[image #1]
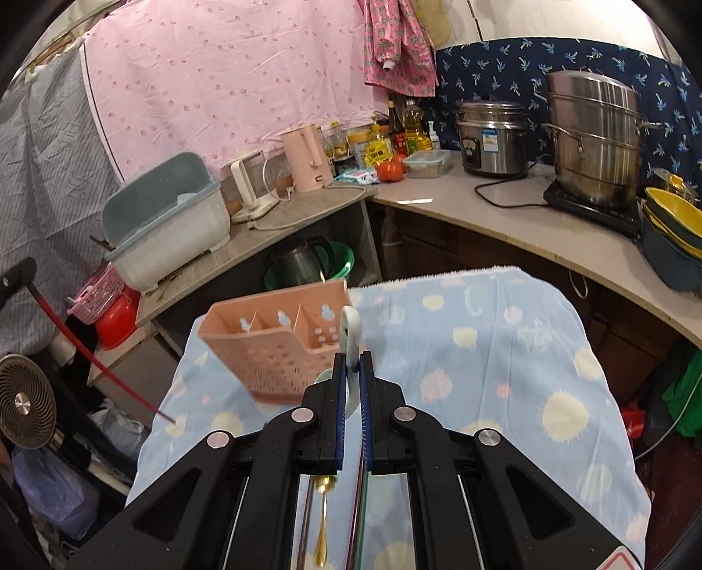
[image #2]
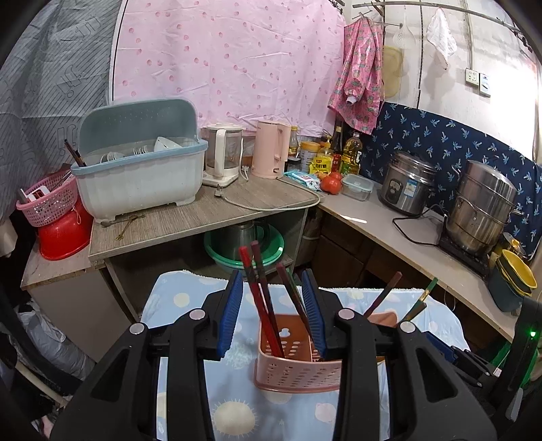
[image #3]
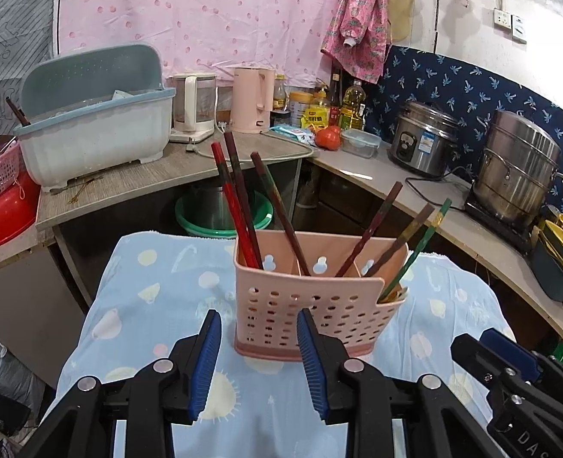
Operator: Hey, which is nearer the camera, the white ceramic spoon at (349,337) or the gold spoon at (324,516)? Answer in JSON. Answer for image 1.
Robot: {"answer": "white ceramic spoon"}
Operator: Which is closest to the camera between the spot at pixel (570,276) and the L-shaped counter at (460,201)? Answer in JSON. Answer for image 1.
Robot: {"answer": "spot at pixel (570,276)"}
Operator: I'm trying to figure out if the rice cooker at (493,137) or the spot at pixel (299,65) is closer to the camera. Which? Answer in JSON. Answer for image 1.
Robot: {"answer": "rice cooker at (493,137)"}
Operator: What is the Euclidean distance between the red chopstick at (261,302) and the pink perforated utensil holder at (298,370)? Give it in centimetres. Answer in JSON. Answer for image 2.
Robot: {"answer_cm": 9.6}
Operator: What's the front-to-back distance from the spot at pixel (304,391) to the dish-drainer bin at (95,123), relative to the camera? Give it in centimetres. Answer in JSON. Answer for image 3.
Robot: {"answer_cm": 16.7}
